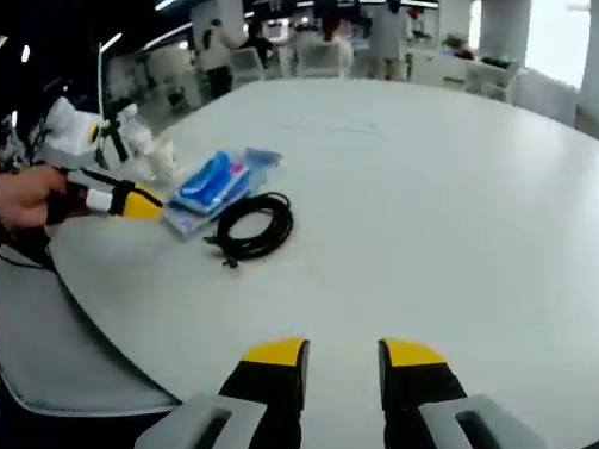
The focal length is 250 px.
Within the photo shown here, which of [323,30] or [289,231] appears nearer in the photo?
[289,231]

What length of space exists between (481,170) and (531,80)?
4.222ft

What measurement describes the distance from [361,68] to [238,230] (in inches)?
117.39

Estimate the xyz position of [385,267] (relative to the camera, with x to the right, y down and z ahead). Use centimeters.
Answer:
(9.3, 4.8, 26.3)

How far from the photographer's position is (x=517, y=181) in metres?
0.34

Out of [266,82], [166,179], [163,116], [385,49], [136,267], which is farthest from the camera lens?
[163,116]

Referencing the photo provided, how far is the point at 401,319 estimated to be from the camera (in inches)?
8.47

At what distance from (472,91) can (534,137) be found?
111.32 inches

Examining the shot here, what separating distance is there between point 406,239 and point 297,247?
0.13 metres

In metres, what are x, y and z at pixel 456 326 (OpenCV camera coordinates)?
(0.148, 0.102, 0.195)

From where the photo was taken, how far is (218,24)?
7.638 feet

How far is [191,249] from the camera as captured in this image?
0.32 meters

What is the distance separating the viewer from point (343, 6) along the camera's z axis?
7.326 ft

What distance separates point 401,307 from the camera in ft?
0.73

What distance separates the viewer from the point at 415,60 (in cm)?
233.9

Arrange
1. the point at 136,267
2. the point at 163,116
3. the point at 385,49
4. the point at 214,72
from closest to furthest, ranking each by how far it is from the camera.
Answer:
1. the point at 136,267
2. the point at 385,49
3. the point at 214,72
4. the point at 163,116

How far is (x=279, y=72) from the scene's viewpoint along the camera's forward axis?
9.637ft

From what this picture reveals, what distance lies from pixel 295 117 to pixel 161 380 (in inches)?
25.17

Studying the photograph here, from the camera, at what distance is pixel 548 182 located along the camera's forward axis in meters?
0.32

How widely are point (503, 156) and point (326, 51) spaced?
2.28 meters

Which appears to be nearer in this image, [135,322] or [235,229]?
[135,322]

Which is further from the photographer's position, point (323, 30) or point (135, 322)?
point (323, 30)

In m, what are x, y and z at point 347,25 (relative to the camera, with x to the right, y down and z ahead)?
(0.427, -2.170, 2.085)
